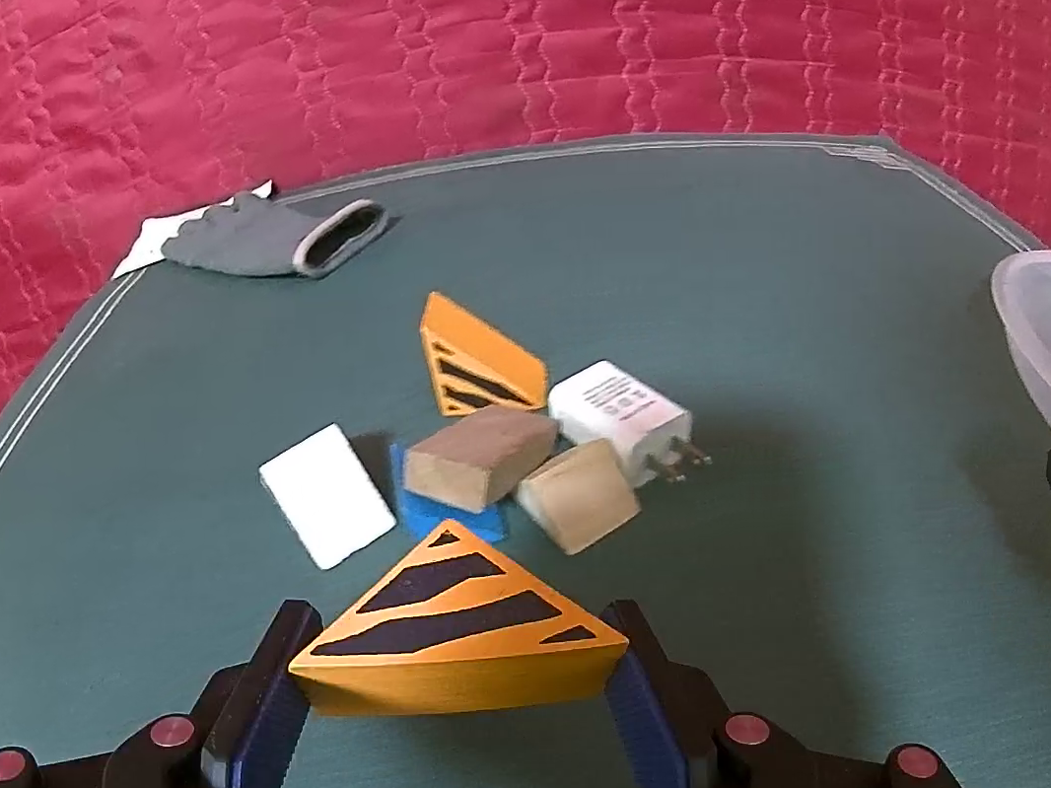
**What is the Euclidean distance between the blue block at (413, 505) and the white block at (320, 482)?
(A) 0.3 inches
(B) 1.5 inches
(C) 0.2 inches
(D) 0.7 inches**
(B)

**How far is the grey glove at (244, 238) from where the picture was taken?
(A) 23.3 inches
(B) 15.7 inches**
(B)

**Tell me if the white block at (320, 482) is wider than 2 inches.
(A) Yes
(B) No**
(B)

